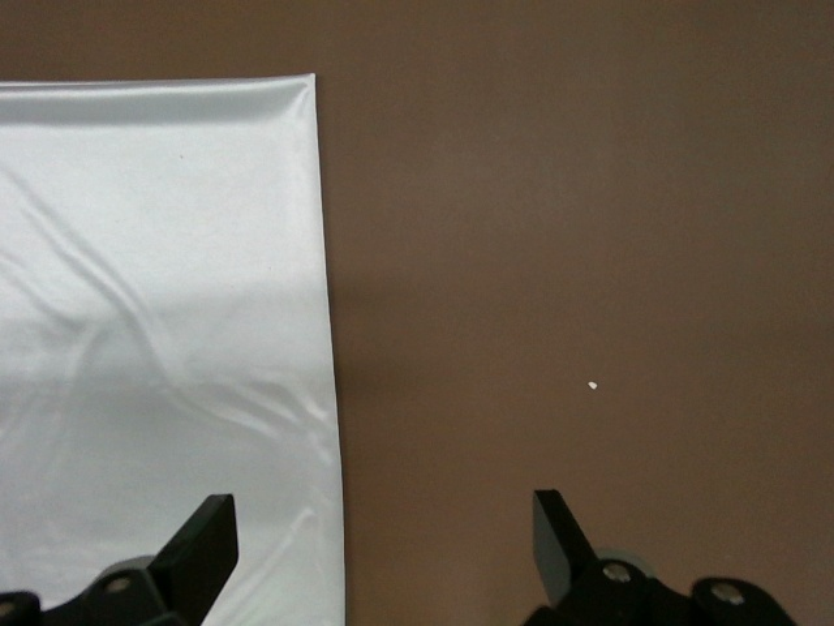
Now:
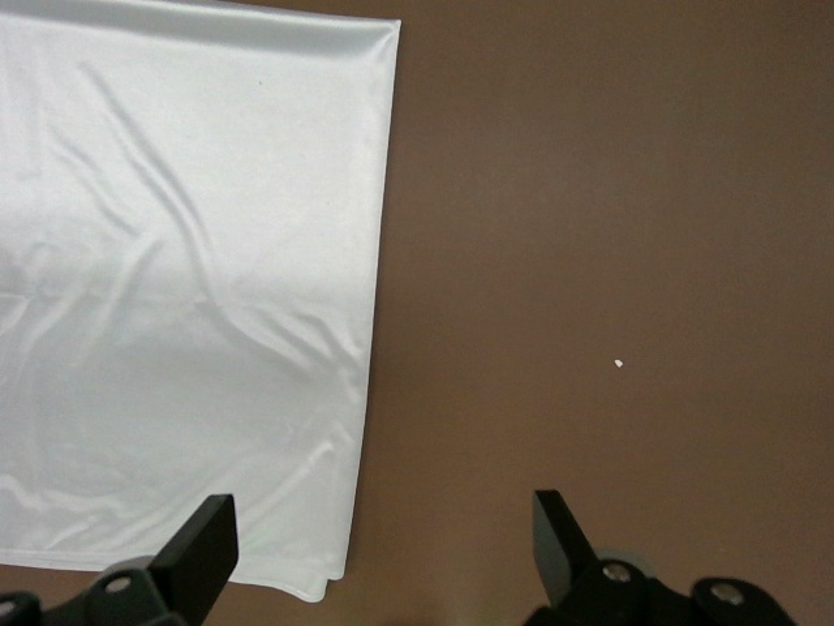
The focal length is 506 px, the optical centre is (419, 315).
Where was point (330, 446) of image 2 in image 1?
[311, 511]
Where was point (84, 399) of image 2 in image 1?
[50, 501]
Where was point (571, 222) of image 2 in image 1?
[521, 251]
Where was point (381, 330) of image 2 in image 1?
[344, 388]
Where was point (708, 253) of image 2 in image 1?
[665, 262]
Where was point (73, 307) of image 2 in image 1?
[25, 409]
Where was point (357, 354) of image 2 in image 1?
[324, 415]
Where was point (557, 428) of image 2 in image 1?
[539, 459]
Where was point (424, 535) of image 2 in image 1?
[421, 586]
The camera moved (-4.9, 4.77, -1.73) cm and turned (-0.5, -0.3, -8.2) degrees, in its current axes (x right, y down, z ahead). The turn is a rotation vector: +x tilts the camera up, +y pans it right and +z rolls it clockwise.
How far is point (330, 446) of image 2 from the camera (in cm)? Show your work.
In image 1: (311, 511)
Lens distortion: small
With the camera's turn undone = (311, 511) rotated by (0.5, 0.3, 8.2) degrees = (288, 489)
Shift in y = 489 - 446 = 43 px
Pixels from centre = 489 - 315 = 174 px
Depth = (focal length * move down - pixels from centre * move ahead) / shift = (506 * 4.77 - 174 * (-1.73)) / 43 = (2413.62 - (-301.02)) / 43 = 2714.64 / 43 = 63.1 cm
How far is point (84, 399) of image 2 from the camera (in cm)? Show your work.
In image 1: (50, 501)
Lens distortion: small
With the camera's turn undone = (50, 501) rotated by (0.5, 0.3, 8.2) degrees = (33, 441)
Shift in x = 33 - 84 = -51 px
Pixels from centre = 33 - 419 = -386 px
Depth = (focal length * move right - pixels from centre * move ahead) / shift = (506 * (-4.9) - (-386) * (-1.73)) / (-51) = (-2479.4 - 667.78) / (-51) = -3147.18 / (-51) = 61.7 cm
